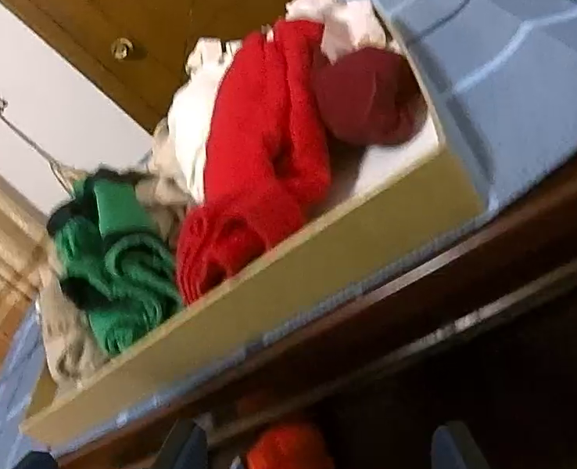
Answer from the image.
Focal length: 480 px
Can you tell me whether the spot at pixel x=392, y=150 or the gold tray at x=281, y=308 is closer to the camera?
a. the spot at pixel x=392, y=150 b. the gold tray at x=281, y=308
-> b
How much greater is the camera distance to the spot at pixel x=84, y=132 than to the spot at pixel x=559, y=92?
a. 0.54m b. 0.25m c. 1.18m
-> c
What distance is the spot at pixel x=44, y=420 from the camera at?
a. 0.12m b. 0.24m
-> b
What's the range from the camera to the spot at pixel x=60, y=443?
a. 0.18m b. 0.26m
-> b
